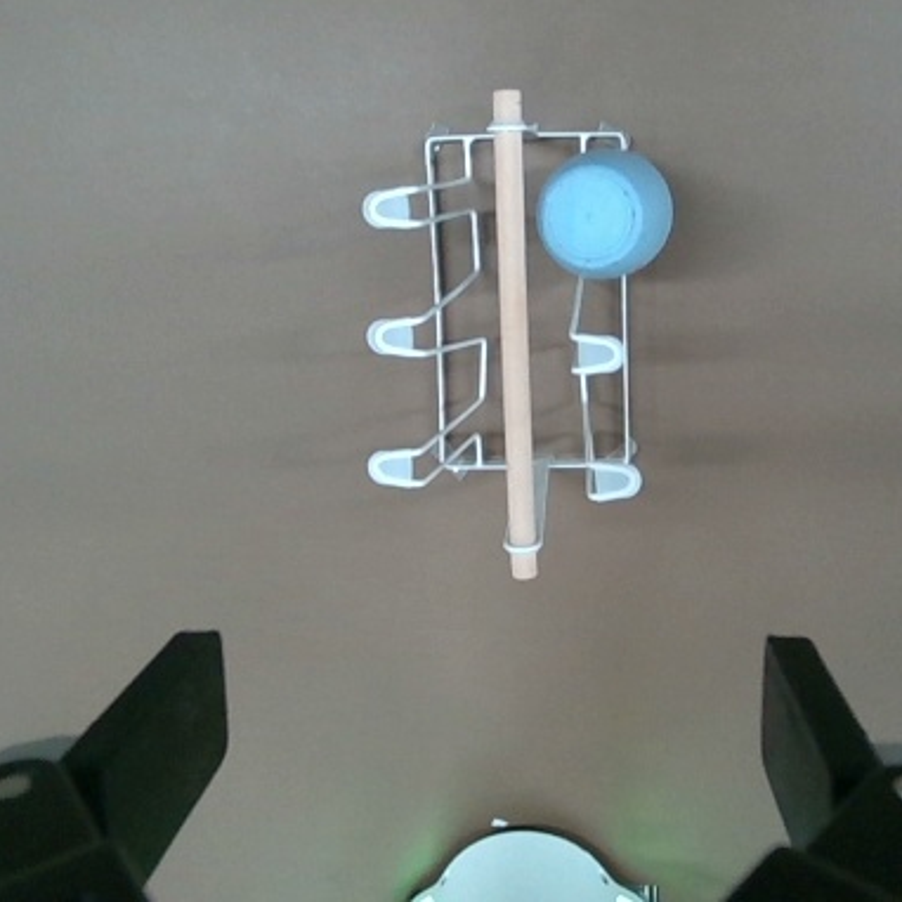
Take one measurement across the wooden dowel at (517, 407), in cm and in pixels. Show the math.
Physical size: about 24.9 cm
Opposite edges: (506, 90), (523, 579)
Size in pixels = sqrt((523 - 506)^2 + (579 - 90)^2) = 489 px
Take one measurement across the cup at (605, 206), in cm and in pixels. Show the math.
Physical size: about 6.7 cm
Opposite edges: (605, 149), (605, 279)
Size in pixels = 279 - 149 = 130 px
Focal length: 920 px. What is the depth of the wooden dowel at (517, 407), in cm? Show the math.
Distance = focal length * physical size / size in pixels = 920 * 24.9 / 489 = 46.8 cm
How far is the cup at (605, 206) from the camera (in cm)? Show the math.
Distance = focal length * physical size / size in pixels = 920 * 6.7 / 130 = 47.4 cm
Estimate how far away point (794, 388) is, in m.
0.636
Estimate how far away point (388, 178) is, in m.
0.621
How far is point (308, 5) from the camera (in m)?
0.602
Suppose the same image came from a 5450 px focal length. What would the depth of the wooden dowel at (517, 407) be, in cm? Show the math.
Distance = focal length * physical size / size in pixels = 5450 * 24.9 / 489 = 277.5 cm
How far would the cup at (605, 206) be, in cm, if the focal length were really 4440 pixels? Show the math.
Distance = focal length * physical size / size in pixels = 4440 * 6.7 / 130 = 228.8 cm
